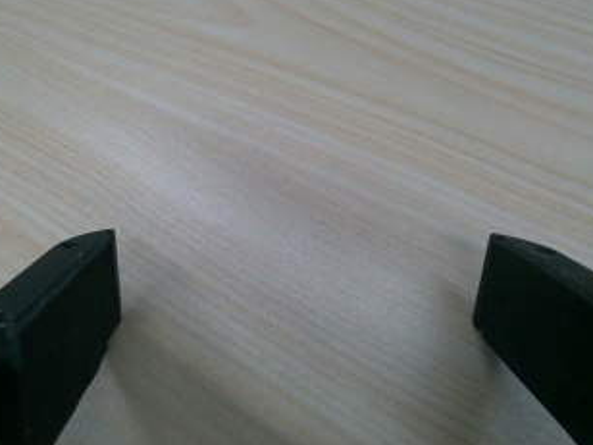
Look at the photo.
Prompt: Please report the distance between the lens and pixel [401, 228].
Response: ~11.6 cm

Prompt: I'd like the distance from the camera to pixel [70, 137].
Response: ~12.1 cm

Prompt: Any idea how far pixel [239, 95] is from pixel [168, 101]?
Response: ~2.3 cm

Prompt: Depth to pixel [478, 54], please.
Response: ~15.0 cm

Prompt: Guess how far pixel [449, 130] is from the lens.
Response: ~13.4 cm

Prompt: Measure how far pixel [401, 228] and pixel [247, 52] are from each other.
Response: ~8.0 cm

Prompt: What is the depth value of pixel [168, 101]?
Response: ~13.0 cm

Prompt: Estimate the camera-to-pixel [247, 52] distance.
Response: ~14.3 cm

